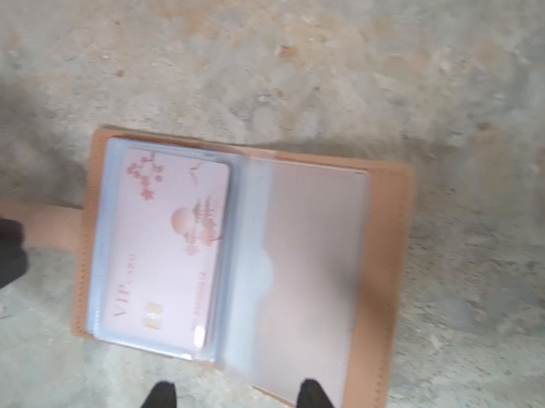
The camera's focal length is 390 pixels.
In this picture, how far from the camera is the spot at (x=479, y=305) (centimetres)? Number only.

19.0

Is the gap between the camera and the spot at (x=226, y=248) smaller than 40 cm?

yes

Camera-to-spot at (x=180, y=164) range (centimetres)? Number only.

18.6

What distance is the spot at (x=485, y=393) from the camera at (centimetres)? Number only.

19.4

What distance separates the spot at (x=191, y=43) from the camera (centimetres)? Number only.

19.3

